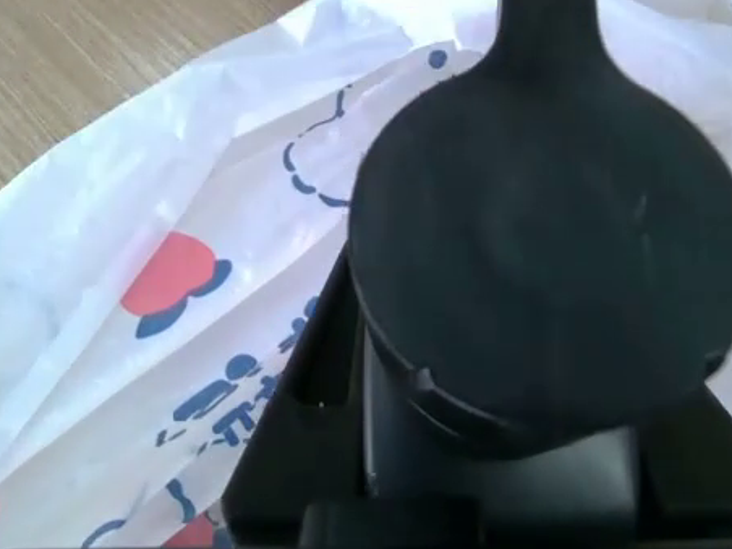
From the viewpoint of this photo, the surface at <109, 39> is 23 centimeters away.
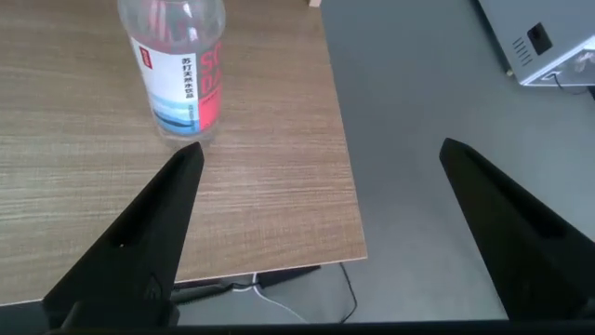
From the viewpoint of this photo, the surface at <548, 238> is 8 centimeters away.
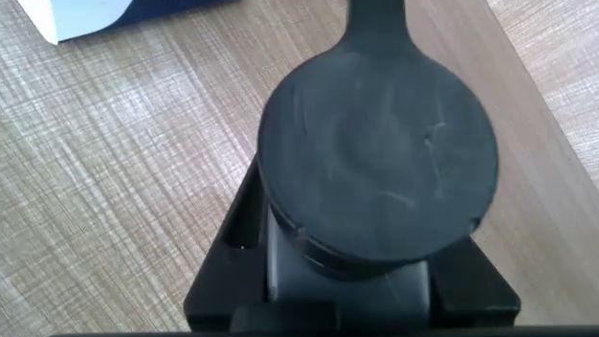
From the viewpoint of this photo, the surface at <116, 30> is 15 centimeters away.
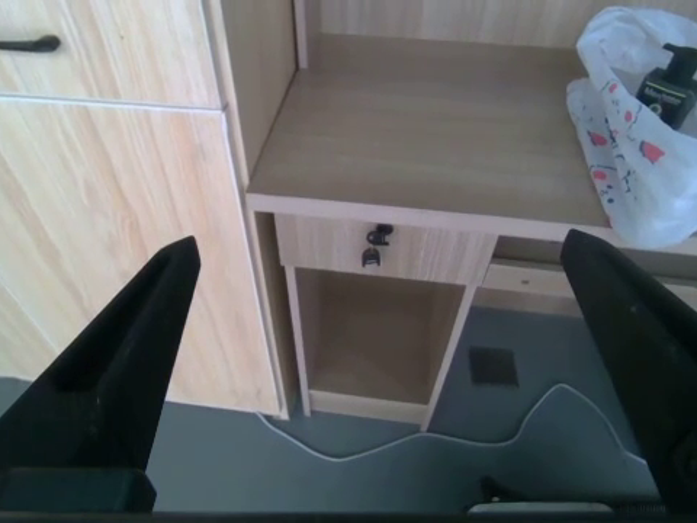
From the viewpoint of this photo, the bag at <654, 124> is 46 centimeters away.
